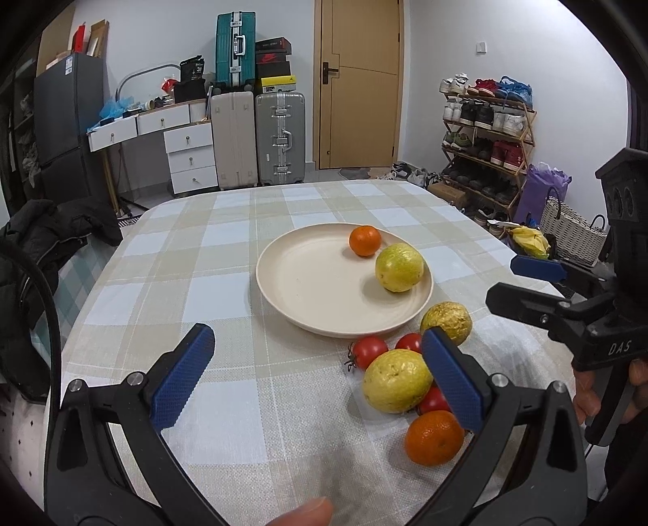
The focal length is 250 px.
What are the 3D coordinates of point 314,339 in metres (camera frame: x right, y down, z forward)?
(-0.003, 0.088, 0.246)

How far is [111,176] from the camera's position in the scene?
6.120 ft

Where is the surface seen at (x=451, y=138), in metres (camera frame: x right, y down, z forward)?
(1.122, -0.968, 1.710)

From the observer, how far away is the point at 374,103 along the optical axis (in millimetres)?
2713

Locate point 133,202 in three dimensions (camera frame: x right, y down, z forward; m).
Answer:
(-2.040, -0.571, 2.152)

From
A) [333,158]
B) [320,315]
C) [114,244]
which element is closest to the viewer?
[320,315]

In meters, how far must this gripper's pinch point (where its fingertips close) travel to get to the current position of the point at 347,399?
0.112

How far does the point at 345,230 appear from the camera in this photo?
1.323 feet

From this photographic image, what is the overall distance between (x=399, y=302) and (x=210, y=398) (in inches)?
9.13

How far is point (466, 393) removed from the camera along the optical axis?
62 mm

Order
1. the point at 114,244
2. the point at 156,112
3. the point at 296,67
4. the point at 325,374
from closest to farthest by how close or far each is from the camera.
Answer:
1. the point at 325,374
2. the point at 114,244
3. the point at 156,112
4. the point at 296,67

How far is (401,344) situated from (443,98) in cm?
285.5

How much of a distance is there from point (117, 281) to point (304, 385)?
0.314 metres

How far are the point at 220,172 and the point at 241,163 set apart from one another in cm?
21.7

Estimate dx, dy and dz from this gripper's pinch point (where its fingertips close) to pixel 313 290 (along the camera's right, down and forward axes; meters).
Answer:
(-0.005, 0.011, 0.173)

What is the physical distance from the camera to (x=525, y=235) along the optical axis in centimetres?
74.0

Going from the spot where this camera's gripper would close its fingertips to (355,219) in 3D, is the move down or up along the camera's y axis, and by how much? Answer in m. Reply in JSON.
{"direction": "up", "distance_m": 0.101}

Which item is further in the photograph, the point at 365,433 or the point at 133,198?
the point at 133,198

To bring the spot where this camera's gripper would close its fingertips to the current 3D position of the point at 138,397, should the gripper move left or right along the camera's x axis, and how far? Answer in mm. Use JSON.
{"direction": "left", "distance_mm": 55}

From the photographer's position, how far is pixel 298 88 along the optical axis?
7.834 feet

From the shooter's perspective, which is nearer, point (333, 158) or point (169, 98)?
point (169, 98)

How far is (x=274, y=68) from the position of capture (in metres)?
1.794

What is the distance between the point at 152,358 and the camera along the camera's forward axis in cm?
19.5

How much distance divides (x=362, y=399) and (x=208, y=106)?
2230mm

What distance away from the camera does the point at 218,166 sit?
2009mm

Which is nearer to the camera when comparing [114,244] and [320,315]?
[320,315]

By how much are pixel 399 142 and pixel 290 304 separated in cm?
345.7
